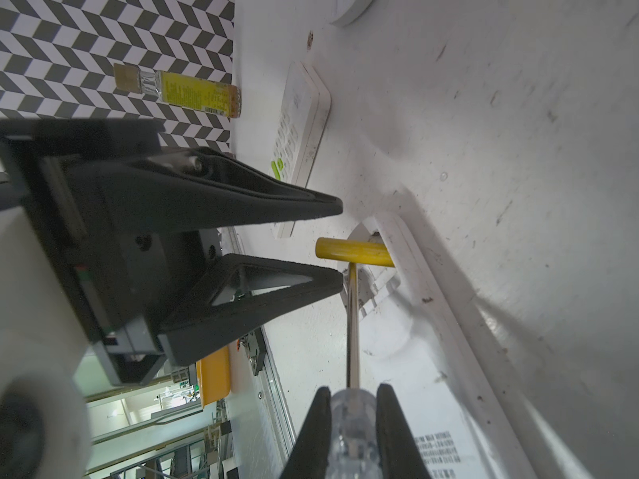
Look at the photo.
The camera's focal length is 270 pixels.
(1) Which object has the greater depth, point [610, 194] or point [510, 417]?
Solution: point [510, 417]
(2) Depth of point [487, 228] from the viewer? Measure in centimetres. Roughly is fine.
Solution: 9 centimetres
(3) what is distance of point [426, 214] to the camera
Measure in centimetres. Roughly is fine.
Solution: 11 centimetres
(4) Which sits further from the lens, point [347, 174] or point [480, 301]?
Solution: point [347, 174]
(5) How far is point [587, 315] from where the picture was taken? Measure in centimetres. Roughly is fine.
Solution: 7 centimetres
